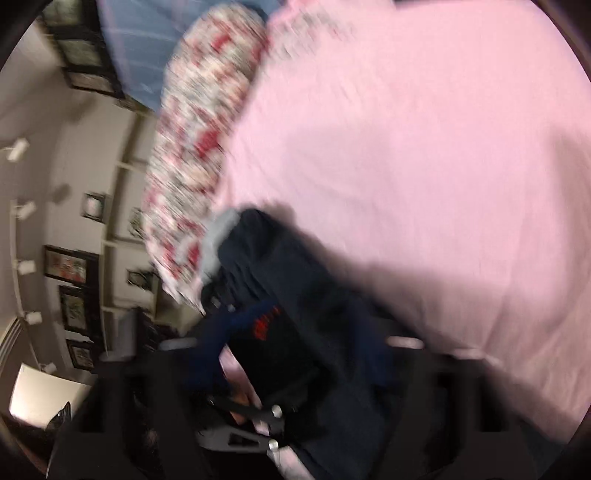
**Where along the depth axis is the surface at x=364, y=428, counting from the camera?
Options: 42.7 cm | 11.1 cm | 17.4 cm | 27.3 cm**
11.1 cm

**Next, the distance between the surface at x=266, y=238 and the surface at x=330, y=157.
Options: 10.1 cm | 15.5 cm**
10.1 cm

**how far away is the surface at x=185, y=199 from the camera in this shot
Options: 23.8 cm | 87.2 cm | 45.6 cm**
45.6 cm

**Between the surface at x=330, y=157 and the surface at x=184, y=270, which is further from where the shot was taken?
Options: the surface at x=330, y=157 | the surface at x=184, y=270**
the surface at x=184, y=270

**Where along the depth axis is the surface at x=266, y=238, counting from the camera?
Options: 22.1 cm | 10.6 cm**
22.1 cm

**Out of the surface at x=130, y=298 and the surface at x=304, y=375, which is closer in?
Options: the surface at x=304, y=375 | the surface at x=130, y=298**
the surface at x=304, y=375

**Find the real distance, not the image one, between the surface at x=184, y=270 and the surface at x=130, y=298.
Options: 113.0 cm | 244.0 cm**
244.0 cm

